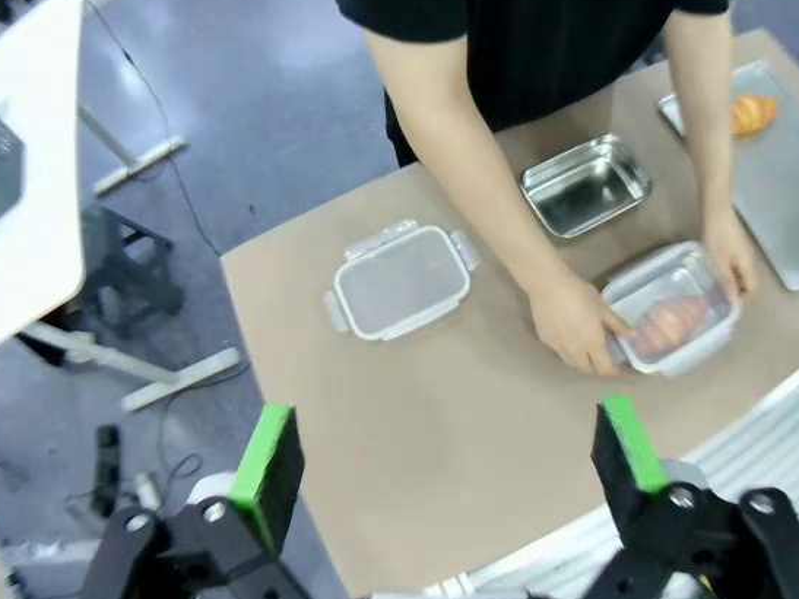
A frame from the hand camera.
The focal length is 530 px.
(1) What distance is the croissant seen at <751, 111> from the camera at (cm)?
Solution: 81 cm
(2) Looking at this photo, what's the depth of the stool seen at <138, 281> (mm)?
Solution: 1538 mm
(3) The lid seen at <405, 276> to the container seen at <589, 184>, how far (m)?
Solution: 0.33 m
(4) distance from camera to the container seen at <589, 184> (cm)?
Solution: 83 cm
